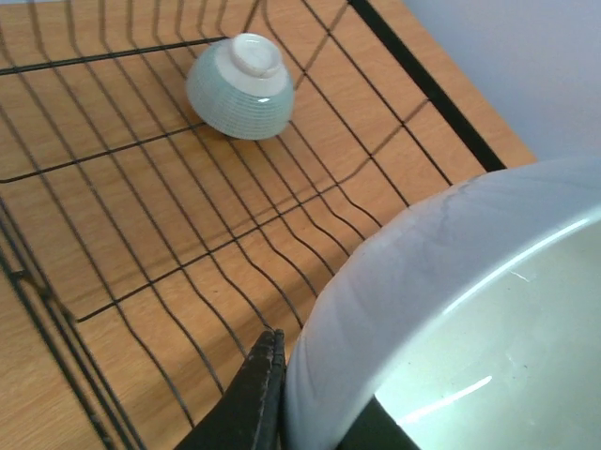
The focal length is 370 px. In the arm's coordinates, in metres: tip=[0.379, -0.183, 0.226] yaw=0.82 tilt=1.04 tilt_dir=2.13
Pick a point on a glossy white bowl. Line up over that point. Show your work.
Glossy white bowl: pixel (466, 266)
Spot straight below the gripper: (299, 352)
Gap right in the picture: about 0.001 m
Gap up in the picture: about 0.001 m
Picture right, in the arm's axes = (cos(yaw), sin(yaw)) = (cos(0.82), sin(0.82)) = (0.682, 0.731)
Picture up, in the arm's axes = (-sin(yaw), cos(yaw)) = (-0.731, 0.682)
Move = gap right * picture right + gap up * picture up = 0.001 * (0.682, 0.731) + 0.001 * (-0.731, 0.682) = (0.000, 0.001) m
New position = tip + move = (0.379, -0.183) + (0.000, 0.001) = (0.379, -0.182) m
Length of the move = sqrt(0.000^2 + 0.001^2) = 0.001 m
Lined up to begin with (within 0.02 m)? 0.001 < 0.02, so yes
